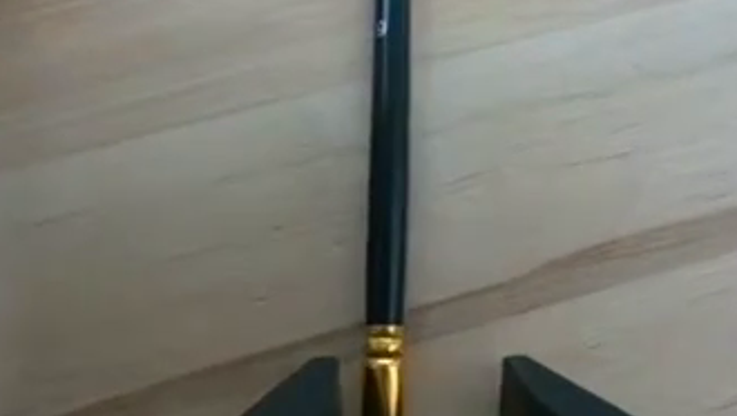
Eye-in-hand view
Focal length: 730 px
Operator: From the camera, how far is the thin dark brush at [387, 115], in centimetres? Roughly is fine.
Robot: Maybe 12 cm.
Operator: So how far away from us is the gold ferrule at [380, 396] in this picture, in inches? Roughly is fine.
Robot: About 4 in from the camera.
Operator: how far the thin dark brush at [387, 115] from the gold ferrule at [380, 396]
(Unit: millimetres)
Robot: Roughly 47 mm in a straight line.
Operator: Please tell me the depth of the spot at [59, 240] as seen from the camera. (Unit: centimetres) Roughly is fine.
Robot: The spot at [59, 240] sits about 12 cm away.
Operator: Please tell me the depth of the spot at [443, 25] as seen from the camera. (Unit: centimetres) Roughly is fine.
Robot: Close to 13 cm.
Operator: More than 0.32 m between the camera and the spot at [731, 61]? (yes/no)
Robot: No
